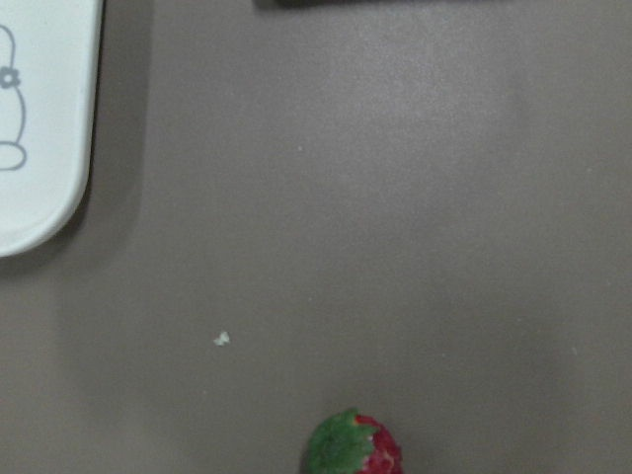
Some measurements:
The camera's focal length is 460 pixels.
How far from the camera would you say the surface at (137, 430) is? 16.9 centimetres
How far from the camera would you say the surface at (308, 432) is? 16.9 centimetres
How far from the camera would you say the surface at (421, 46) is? 18.9 centimetres
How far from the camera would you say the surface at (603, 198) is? 18.0 centimetres
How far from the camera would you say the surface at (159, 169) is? 18.3 centimetres
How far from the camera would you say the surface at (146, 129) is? 18.5 centimetres
